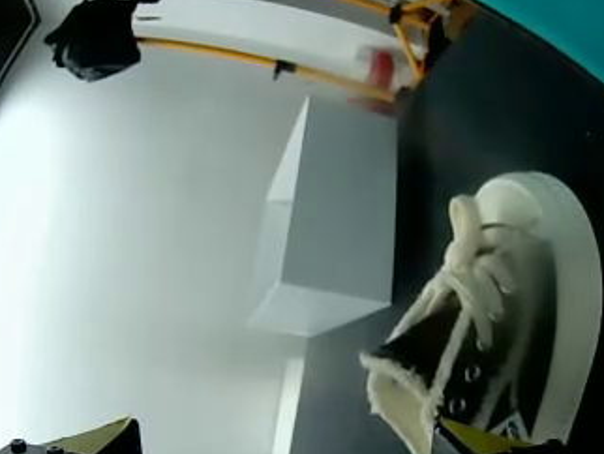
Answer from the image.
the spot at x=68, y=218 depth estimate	163 cm
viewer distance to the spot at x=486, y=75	36 cm
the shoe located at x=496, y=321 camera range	18 cm
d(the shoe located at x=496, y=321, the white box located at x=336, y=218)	32 cm
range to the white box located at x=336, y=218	50 cm
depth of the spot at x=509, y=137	31 cm
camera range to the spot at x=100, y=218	166 cm
